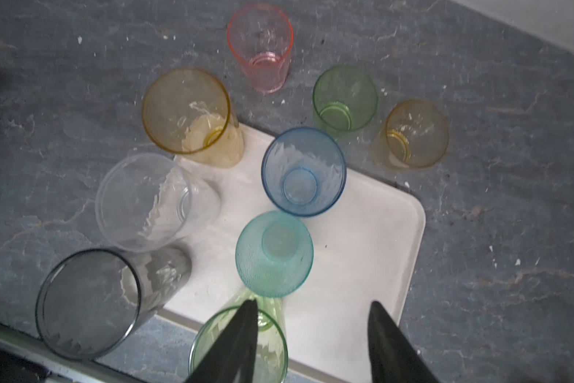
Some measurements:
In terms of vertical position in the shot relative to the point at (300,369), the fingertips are further up.
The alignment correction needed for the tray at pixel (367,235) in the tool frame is 7.8 centimetres right and 16.1 centimetres down.
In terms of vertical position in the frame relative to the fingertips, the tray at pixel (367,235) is further up.
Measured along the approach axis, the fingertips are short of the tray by 23.2 centimetres.
